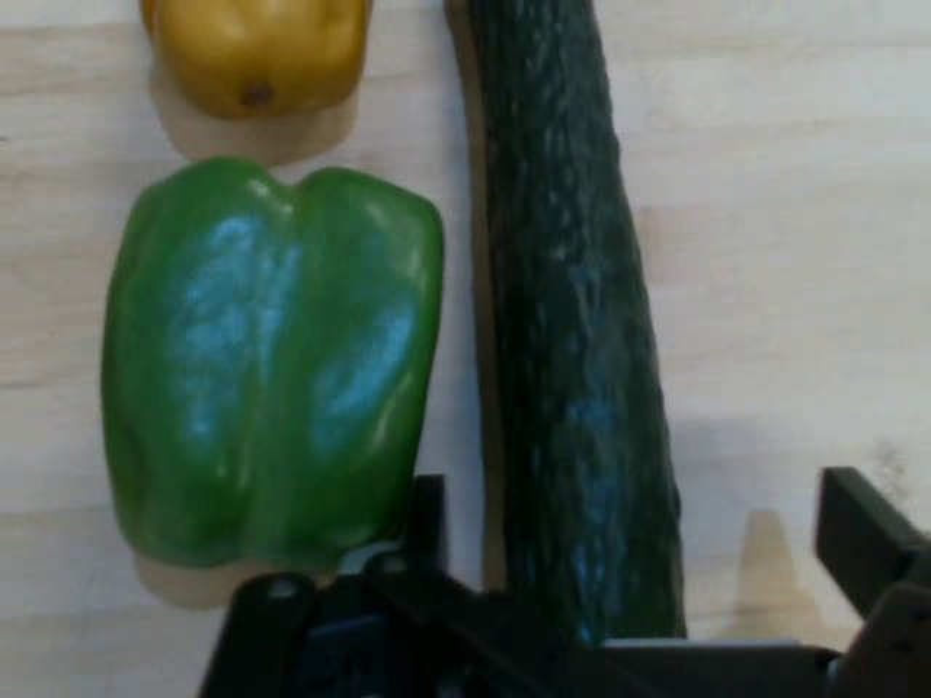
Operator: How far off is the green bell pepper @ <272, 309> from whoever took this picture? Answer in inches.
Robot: Looks like 6.2 in.
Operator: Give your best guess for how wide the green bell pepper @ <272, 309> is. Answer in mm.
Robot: About 57 mm.
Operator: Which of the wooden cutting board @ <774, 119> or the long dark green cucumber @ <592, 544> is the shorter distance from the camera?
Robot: The long dark green cucumber is closer to the camera.
